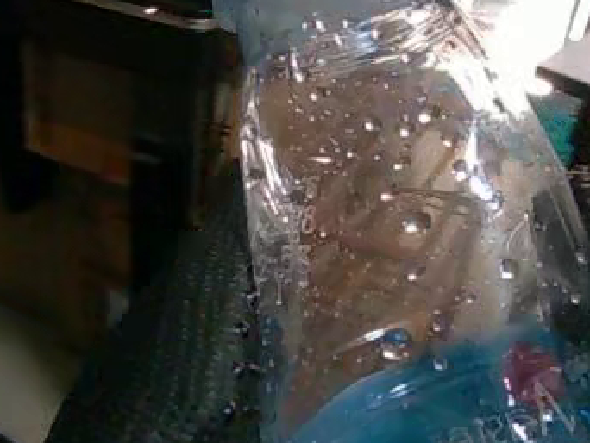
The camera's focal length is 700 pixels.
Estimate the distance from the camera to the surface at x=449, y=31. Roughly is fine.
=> It's roughly 3 inches from the lens.
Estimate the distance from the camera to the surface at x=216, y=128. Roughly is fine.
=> It's roughly 28 inches from the lens.
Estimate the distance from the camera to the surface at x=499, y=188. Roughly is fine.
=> It's roughly 3 inches from the lens.
